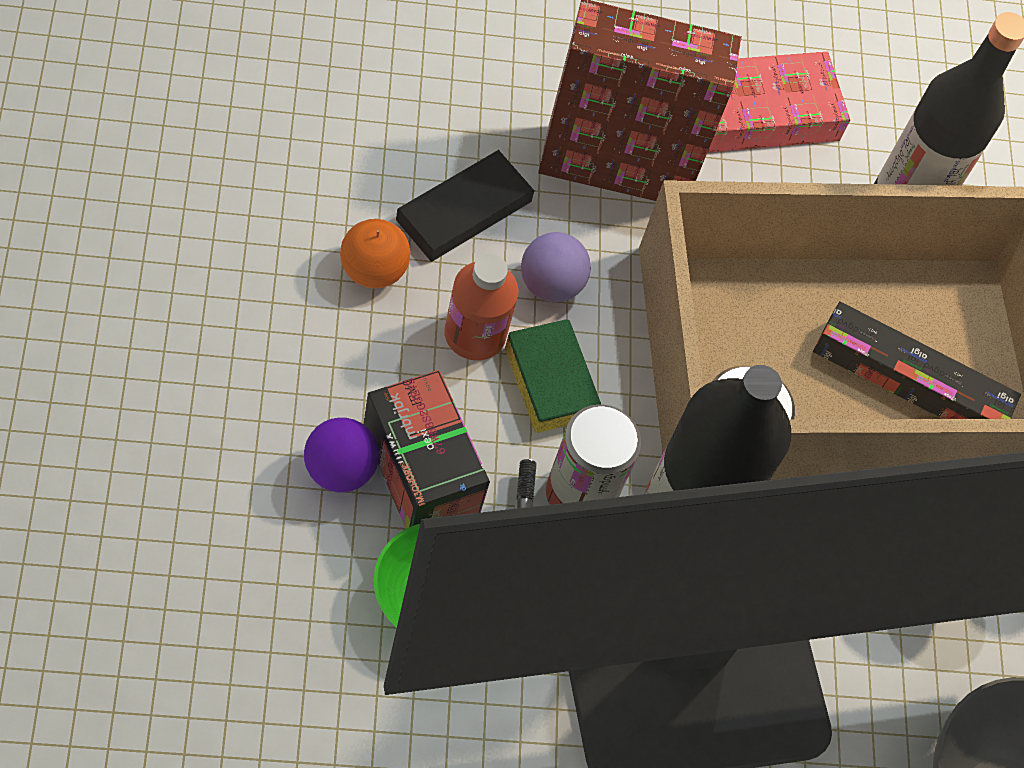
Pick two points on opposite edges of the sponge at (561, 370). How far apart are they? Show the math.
True size ≈ 6.7 cm
Opposite edges: (518, 386), (585, 362)
Size in the image = √((585 − 518)² + (386 − 362)²) = 71 px
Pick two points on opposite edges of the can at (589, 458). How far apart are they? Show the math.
True size ≈ 6.4 cm
Opposite edges: (559, 447), (629, 473)
Size in the image = √((629 − 559)² + (473 − 447)²) = 75 px
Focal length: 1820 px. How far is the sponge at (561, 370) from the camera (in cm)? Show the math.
Distance = focal length × true size / size in the image = 1820 × 6.7 / 71 = 171.7 cm
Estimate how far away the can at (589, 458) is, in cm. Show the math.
Distance = focal length × true size / size in the image = 1820 × 6.4 / 75 = 155.3 cm
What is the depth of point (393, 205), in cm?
178.0
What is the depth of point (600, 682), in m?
1.57
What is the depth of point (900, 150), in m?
1.76
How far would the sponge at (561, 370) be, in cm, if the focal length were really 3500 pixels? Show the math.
Distance = focal length × true size / size in the image = 3500 × 6.7 / 71 = 330.3 cm
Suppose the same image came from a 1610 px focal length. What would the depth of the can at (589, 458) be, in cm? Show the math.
Distance = focal length × true size / size in the image = 1610 × 6.4 / 75 = 137.4 cm
